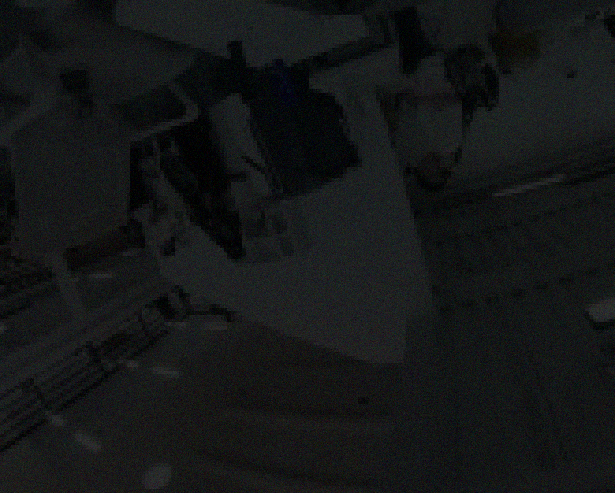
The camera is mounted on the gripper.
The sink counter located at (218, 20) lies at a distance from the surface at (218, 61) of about 1.48 meters.
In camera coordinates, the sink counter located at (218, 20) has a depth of 0.53 meters.
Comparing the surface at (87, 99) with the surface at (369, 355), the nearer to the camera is the surface at (87, 99).
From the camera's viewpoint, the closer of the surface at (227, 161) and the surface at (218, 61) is the surface at (218, 61).
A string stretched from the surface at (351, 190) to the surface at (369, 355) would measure 2.17 meters.
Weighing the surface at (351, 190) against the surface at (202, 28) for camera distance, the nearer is the surface at (202, 28).
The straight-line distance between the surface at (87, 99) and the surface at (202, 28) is 0.48 meters.
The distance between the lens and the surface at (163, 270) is 4.84 meters.
